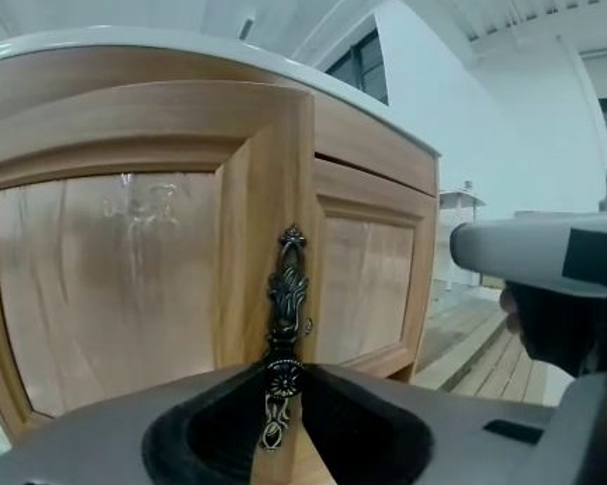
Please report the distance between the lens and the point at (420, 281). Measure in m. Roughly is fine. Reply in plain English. I'd say 0.31 meters.
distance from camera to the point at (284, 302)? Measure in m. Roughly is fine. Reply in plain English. Maybe 0.10 meters.
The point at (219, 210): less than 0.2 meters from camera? Yes.
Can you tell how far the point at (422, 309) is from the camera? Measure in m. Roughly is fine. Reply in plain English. The camera is 0.32 meters from the point at (422, 309).
